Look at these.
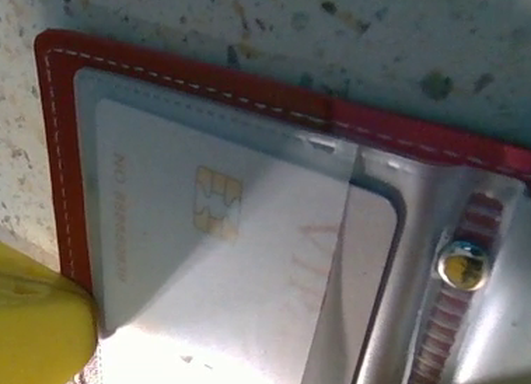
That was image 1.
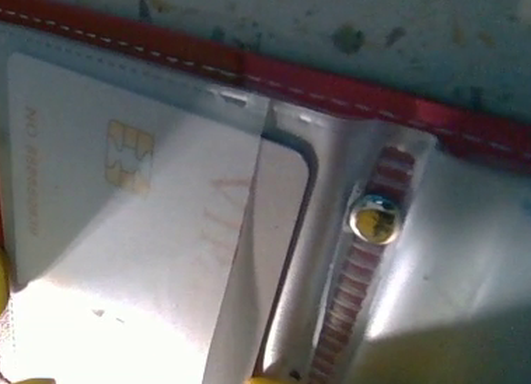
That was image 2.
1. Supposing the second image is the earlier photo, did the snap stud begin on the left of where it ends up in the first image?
Yes.
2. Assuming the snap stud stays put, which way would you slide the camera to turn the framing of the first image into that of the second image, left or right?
Right.
